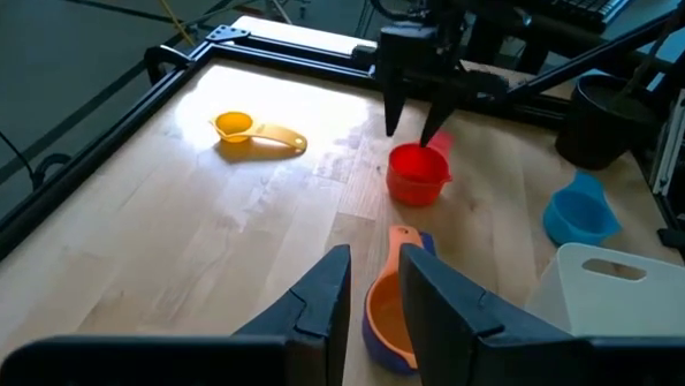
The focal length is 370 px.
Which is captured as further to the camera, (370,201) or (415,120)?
(415,120)

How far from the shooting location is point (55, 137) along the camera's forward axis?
1.781m

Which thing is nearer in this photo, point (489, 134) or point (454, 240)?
point (454, 240)

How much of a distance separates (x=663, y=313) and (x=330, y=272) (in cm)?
41.9

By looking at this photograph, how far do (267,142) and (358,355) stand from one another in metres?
0.315

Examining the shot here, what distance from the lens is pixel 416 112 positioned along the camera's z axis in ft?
2.010

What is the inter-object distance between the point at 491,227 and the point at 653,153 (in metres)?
0.331

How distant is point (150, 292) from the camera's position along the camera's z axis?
355 millimetres

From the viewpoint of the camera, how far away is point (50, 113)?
74.59 inches

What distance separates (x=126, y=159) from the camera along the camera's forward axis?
1.554 feet

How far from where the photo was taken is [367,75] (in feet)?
2.107

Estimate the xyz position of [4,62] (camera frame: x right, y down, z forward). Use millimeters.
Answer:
(-1962, -754, 2153)

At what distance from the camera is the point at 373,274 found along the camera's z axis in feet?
1.287

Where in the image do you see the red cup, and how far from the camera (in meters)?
(418, 174), 0.474 meters

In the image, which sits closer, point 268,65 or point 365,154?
point 365,154

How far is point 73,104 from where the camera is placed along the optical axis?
1.966 meters

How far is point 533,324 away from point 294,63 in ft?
2.142

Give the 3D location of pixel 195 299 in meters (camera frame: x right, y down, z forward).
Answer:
(-0.142, 0.102, 0.355)
